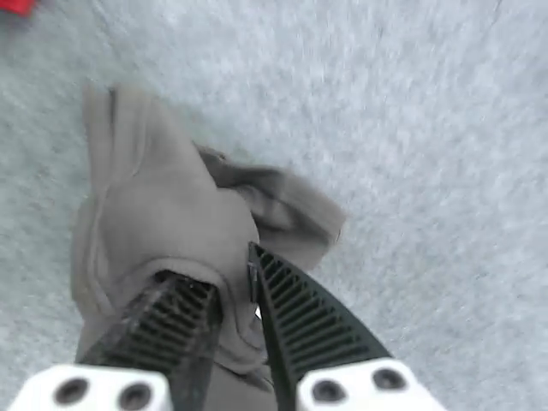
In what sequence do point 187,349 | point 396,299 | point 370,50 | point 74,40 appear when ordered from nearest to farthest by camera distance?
point 187,349
point 74,40
point 370,50
point 396,299

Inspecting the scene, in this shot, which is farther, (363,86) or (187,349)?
(363,86)

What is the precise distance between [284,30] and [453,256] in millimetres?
195

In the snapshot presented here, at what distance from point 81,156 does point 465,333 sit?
296 mm

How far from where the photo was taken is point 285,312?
0.328 feet

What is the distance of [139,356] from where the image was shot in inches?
3.26

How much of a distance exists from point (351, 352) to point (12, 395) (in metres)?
0.252

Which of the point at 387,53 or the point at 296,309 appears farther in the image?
the point at 387,53

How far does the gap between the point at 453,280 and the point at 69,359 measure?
266 millimetres

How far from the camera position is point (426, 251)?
0.911 feet

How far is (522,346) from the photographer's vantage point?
12.31 inches

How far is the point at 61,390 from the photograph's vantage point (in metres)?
0.072

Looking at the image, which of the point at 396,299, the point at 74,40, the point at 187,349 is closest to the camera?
the point at 187,349

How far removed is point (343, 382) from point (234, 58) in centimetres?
19.5

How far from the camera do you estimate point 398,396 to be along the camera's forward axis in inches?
2.79

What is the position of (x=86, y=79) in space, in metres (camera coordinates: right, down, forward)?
(-0.099, -0.067, 0.213)

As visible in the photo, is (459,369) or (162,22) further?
(459,369)

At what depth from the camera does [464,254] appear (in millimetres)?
284

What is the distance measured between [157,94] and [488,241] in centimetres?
24.9

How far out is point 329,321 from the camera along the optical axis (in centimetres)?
9.5

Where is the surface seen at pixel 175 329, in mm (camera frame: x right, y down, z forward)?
(-22, 30, 93)

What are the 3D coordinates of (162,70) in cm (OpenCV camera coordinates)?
(-6.0, -7.4, 21.9)

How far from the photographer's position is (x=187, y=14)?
21.6 cm
